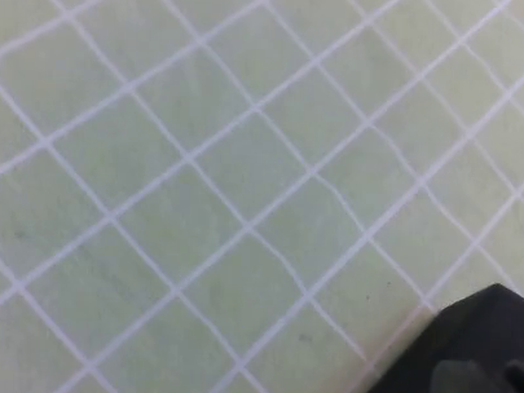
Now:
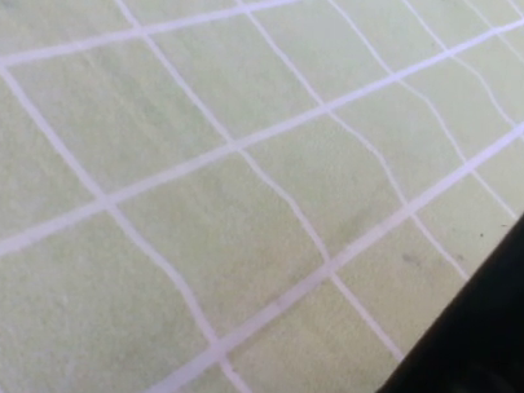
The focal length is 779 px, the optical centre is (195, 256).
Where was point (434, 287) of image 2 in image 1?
[320, 355]
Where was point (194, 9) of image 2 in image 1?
[147, 177]
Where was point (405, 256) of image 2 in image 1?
[301, 336]
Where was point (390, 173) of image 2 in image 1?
[295, 268]
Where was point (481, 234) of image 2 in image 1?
[368, 296]
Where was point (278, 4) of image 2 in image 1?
[214, 140]
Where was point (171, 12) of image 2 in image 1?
[130, 189]
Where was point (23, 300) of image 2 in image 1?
out of view
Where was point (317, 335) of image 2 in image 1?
out of view
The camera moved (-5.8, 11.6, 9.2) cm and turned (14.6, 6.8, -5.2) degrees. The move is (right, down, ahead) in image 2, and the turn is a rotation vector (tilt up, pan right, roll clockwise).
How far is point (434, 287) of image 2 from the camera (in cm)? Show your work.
Same point in image 1: (320, 355)
Lens distortion: small
Without the rotation = (320, 355) rotated by (-14.6, -6.8, 5.2) degrees = (212, 573)
Disparity in y = 573 - 287 = 286 px
Pixels from centre = 573 - 256 = 317 px
Depth = (focal length · move down - pixels from centre · move ahead) / disparity = (779 · 11.6 - 317 · 9.2) / 286 = (9036.4 - 2916.4) / 286 = 6120 / 286 = 21.4 cm
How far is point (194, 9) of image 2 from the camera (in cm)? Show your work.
Same point in image 1: (147, 177)
Lens distortion: small
Without the rotation = (147, 177) rotated by (-14.6, -6.8, 5.2) degrees = (51, 369)
Disparity in y = 369 - 9 = 360 px
Pixels from centre = 369 - 256 = 113 px
Depth = (focal length · move down - pixels from centre · move ahead) / disparity = (779 · 11.6 - 113 · 9.2) / 360 = (9036.4 - 1039.6) / 360 = 7996.8 / 360 = 22.2 cm
